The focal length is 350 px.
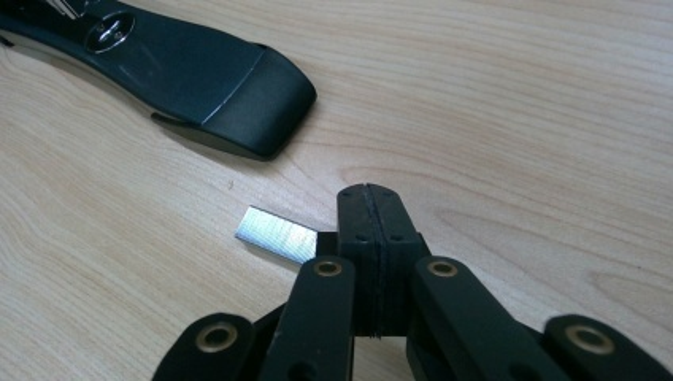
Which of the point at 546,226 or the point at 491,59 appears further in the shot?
the point at 491,59

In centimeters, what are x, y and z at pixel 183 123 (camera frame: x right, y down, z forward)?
(-6.1, -2.7, 13.7)

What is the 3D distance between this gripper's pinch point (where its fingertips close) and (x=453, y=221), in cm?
3.3

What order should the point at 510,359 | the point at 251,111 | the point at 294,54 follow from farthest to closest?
the point at 294,54
the point at 251,111
the point at 510,359

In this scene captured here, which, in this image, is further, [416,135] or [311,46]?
[311,46]

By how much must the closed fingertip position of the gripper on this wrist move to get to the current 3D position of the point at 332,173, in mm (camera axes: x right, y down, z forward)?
(-10, -13, 23)

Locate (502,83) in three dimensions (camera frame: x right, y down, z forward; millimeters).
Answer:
(68, -44, 141)

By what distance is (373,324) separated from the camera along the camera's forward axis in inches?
3.03

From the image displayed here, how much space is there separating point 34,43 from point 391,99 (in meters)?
0.189

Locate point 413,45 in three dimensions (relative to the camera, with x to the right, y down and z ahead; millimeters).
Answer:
(35, -66, 157)

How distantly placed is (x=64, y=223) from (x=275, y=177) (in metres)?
0.093

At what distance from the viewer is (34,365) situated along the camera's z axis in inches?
4.76

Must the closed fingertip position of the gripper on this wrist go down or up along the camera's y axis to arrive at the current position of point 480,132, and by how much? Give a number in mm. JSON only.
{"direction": "up", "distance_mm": 29}

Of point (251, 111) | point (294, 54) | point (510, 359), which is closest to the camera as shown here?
point (510, 359)

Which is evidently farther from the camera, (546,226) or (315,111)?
(315,111)

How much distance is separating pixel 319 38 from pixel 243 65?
1.77 inches

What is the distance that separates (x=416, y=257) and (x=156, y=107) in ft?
0.406

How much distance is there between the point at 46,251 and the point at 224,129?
0.090 m

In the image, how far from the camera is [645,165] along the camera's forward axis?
4.67 inches

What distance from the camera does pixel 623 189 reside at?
4.59 inches

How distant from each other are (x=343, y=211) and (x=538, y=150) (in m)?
0.085

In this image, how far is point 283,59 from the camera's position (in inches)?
5.60

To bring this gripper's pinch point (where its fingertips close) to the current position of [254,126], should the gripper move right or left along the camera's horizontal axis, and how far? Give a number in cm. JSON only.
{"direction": "left", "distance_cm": 4.0}

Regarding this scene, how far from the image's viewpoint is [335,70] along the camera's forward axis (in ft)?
0.516

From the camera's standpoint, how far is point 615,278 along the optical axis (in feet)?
0.347

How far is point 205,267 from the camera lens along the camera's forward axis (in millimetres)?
127

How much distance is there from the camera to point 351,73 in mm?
155
